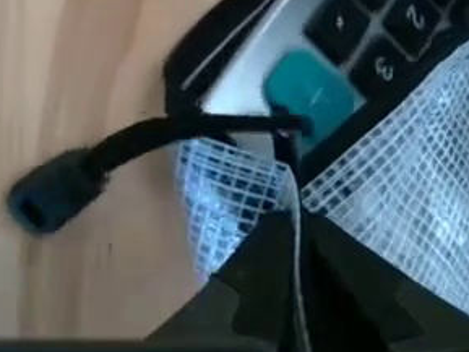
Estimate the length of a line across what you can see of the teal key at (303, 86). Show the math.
True size: about 2.0 cm
Opposite edges: (284, 57), (333, 130)
Size in pixels = sqrt((333 - 284)^2 + (130 - 57)^2) = 88 px
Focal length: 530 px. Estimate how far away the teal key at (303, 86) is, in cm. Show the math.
Depth = focal length * true size / size in pixels = 530 * 2.0 / 88 = 12.0 cm
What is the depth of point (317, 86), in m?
0.122
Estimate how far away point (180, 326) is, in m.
0.061
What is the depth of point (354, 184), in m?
0.125
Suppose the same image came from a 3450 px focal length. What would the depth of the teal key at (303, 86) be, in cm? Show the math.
Depth = focal length * true size / size in pixels = 3450 * 2.0 / 88 = 78.4 cm
